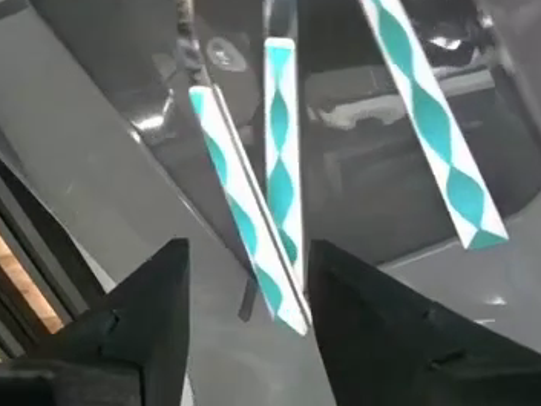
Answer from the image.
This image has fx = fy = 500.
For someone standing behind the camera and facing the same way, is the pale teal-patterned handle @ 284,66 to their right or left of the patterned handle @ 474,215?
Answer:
left
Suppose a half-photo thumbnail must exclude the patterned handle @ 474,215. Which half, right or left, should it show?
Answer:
left
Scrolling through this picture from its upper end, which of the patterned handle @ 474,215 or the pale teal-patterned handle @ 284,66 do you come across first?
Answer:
the pale teal-patterned handle
